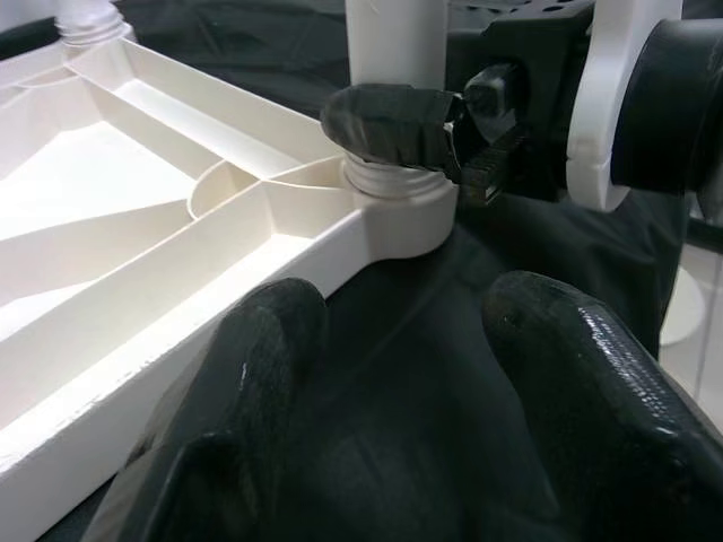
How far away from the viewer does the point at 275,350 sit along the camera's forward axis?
0.208 feet

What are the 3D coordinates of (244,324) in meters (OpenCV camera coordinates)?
(-0.017, 0.007, 0.065)

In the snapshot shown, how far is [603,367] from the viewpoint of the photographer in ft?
0.200

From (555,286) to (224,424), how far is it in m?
0.052

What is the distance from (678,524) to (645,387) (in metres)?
0.015

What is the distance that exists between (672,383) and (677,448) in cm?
1.0

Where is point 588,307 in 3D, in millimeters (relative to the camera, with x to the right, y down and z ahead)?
(31, 5, 65)

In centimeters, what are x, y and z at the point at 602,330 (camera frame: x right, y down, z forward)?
(3.2, 0.8, 6.2)

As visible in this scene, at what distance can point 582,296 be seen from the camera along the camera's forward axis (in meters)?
0.067

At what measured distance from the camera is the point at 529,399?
69 mm

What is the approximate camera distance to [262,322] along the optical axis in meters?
0.066

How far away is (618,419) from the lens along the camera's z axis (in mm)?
56

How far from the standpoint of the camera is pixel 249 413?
57 millimetres

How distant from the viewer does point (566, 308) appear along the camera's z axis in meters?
0.066

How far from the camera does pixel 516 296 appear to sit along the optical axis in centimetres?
7.4

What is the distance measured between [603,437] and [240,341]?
48 mm

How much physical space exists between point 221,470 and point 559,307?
50mm
